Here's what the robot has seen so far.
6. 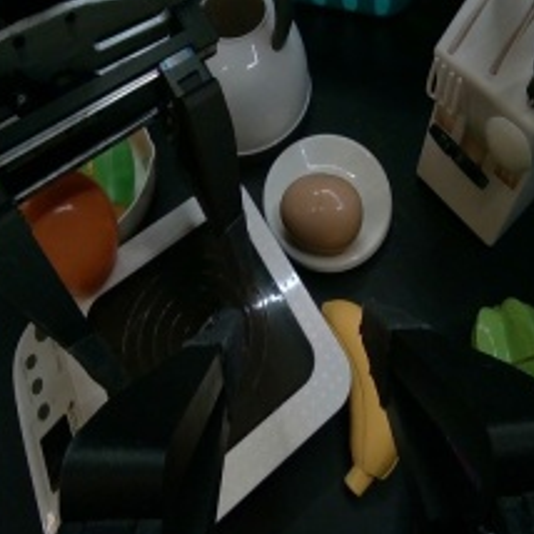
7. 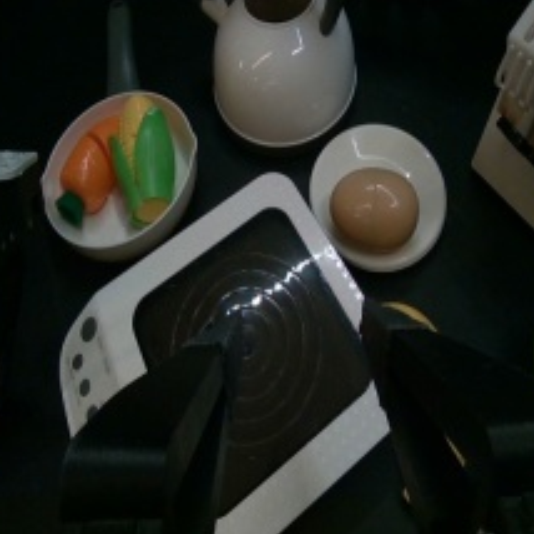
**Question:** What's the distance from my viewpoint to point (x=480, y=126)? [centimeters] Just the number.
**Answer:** 28.1

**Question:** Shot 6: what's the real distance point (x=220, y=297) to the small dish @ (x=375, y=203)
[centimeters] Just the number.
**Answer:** 11.9

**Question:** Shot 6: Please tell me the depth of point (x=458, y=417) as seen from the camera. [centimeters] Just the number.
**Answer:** 8.0

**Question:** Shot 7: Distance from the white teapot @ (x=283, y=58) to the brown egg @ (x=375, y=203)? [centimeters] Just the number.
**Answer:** 9.7

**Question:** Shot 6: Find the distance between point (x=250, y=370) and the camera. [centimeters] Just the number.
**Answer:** 21.9

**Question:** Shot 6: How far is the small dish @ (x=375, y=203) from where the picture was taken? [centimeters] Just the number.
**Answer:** 27.2

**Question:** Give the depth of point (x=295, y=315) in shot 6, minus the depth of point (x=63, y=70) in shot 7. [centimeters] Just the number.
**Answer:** -12.6

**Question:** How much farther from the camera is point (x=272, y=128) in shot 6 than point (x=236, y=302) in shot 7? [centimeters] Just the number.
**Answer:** 6.6

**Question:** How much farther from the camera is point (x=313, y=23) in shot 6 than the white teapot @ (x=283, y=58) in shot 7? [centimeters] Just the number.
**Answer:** 10.1

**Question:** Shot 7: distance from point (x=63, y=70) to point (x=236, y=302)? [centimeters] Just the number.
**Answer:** 25.1

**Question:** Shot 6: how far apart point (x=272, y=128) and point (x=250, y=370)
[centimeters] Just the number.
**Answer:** 14.4

